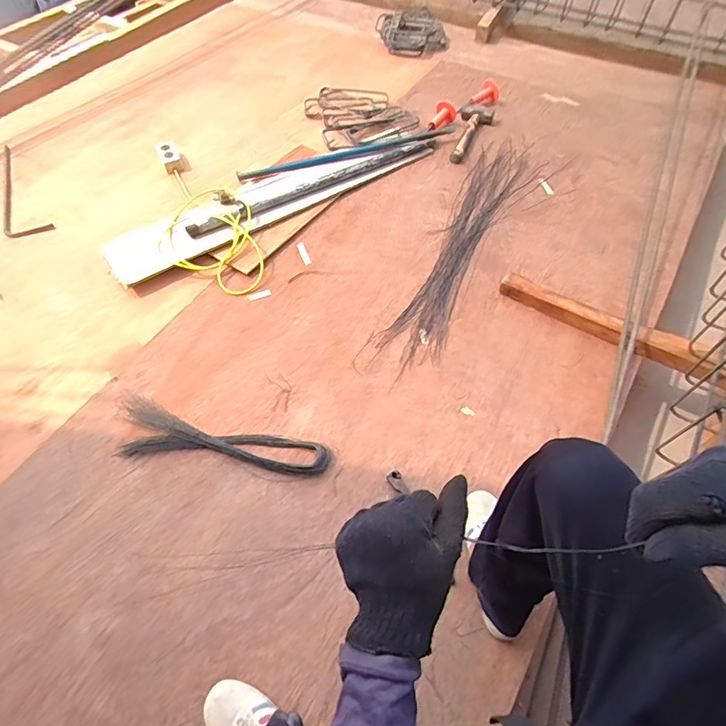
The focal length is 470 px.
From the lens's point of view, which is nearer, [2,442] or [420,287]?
[2,442]

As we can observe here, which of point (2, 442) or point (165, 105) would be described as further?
point (165, 105)

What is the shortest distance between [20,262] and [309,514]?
110.2 cm

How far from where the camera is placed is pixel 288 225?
138.1 centimetres

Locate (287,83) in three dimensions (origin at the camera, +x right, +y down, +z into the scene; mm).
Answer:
(-315, -1167, 1984)

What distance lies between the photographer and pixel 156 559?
0.873m

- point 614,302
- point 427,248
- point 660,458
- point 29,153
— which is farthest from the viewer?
point 29,153

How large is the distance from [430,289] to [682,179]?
0.902 m

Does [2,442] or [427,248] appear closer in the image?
[2,442]

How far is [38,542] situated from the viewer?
0.898 metres

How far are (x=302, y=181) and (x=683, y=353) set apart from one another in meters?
1.144

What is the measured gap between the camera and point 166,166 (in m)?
1.569

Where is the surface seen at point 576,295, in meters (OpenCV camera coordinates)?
(0.565, -0.180, 1.257)

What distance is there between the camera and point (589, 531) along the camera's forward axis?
0.471 m

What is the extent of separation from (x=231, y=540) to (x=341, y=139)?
54.09 inches

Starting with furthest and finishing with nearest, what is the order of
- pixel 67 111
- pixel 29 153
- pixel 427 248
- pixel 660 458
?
pixel 67 111 → pixel 29 153 → pixel 427 248 → pixel 660 458

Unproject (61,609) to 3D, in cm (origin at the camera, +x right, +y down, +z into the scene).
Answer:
(-53.2, 43.6, 83.9)

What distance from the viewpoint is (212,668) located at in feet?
2.558

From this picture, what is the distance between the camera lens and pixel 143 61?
2111 mm

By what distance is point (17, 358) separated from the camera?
112.0cm

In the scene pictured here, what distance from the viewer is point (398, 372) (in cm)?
111.1

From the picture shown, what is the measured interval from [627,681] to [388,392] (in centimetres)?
71.5

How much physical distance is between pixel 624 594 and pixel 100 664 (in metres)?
0.822
